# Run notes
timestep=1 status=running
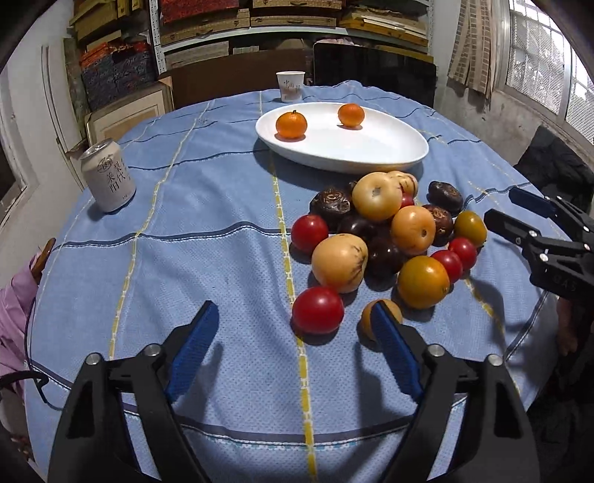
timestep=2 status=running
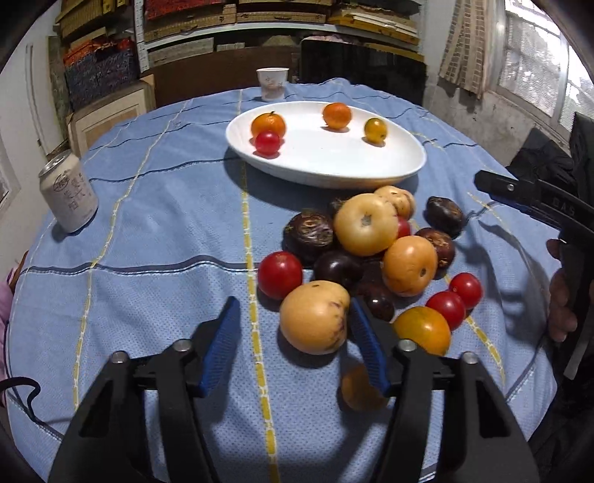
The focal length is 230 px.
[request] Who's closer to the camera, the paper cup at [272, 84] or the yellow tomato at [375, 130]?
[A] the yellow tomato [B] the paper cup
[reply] [A] the yellow tomato
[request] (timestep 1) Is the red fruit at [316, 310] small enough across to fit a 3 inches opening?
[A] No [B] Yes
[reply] [B] Yes
